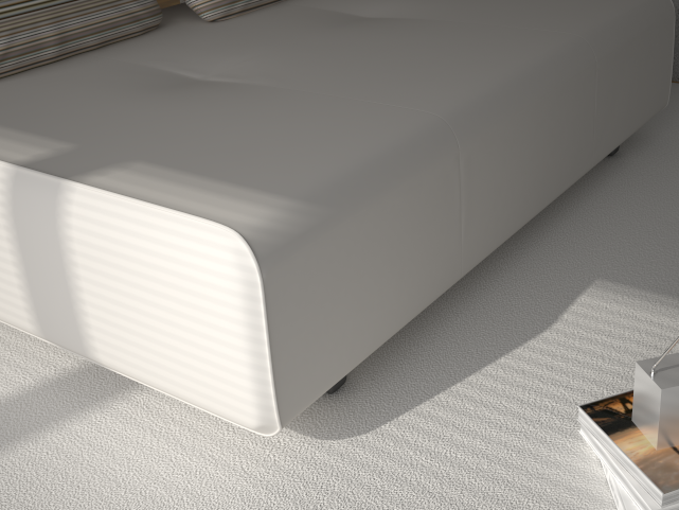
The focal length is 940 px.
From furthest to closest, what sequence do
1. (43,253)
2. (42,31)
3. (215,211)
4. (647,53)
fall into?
(647,53)
(42,31)
(43,253)
(215,211)

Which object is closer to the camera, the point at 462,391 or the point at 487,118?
the point at 462,391

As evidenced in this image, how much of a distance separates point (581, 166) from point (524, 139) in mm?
418

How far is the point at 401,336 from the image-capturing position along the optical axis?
7.33 ft

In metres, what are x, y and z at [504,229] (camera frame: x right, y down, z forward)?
(0.42, -0.06, 2.36)

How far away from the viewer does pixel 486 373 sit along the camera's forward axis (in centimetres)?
208

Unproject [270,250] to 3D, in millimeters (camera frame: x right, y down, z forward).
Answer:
(-119, -8, 1640)

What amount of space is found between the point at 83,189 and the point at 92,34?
1.07 meters

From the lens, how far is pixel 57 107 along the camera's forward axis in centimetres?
231

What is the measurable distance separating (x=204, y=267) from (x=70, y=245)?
381 mm

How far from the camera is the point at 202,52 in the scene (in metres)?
2.70

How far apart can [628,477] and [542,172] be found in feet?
3.34

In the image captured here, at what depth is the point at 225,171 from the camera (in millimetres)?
1853

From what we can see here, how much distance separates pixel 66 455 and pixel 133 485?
0.19 meters

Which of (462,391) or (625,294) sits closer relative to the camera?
(462,391)

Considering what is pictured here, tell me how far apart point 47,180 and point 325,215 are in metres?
0.58

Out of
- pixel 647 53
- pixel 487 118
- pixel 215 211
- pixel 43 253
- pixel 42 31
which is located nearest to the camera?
pixel 215 211

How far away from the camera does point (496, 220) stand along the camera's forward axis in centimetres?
231

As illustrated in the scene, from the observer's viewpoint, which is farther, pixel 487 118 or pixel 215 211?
pixel 487 118

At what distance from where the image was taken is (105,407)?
208cm

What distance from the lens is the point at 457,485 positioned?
177 cm

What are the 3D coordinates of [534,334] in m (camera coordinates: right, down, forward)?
(0.46, 0.19, 2.20)

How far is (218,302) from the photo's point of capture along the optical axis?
168 centimetres
